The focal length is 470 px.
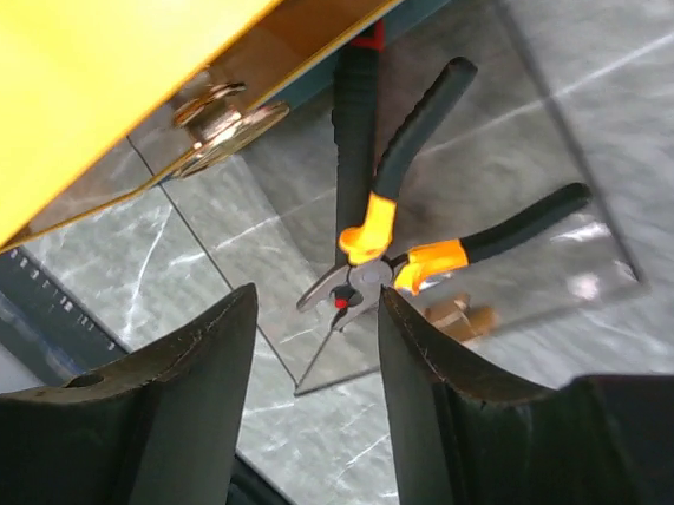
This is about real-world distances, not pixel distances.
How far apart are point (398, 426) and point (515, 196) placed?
6.22 inches

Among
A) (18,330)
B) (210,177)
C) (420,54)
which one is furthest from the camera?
(18,330)

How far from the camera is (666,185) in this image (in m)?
0.202

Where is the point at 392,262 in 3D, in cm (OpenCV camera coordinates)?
(2.7, 0.5, 22.5)

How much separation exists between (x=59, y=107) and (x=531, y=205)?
0.197 meters

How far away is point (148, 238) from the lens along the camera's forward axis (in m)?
0.321

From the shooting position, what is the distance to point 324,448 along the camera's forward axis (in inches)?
13.55

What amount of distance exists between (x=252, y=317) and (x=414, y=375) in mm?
71

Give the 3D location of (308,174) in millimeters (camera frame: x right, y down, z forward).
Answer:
(-16, -44, 258)

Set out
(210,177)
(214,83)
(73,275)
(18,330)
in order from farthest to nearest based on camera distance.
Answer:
(18,330), (73,275), (210,177), (214,83)

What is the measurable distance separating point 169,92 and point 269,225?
18.4 centimetres

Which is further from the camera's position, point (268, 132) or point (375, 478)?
point (375, 478)

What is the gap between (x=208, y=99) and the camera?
0.416 feet

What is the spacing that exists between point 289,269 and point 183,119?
0.168m

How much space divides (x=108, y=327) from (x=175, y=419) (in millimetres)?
341

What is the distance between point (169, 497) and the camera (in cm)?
7.5

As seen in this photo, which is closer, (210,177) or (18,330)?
(210,177)

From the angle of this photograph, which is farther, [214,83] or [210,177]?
[210,177]

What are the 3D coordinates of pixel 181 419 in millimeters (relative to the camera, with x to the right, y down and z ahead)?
(-26, 28, 79)

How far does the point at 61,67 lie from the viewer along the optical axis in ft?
0.351

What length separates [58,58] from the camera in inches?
4.19

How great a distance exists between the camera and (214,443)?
0.100 m

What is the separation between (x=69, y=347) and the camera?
40.1 cm
